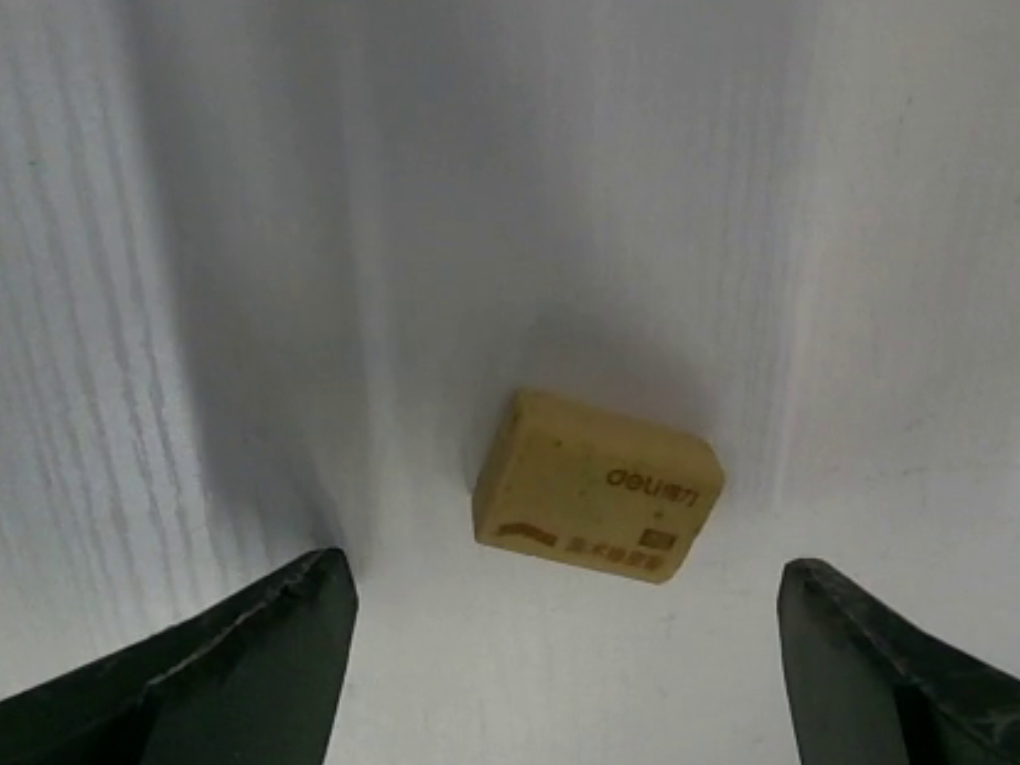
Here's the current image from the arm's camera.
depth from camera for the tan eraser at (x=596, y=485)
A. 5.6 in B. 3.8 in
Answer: A
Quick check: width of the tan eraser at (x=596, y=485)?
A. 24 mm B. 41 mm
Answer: A
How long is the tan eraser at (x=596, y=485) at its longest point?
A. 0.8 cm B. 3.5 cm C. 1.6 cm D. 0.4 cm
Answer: B
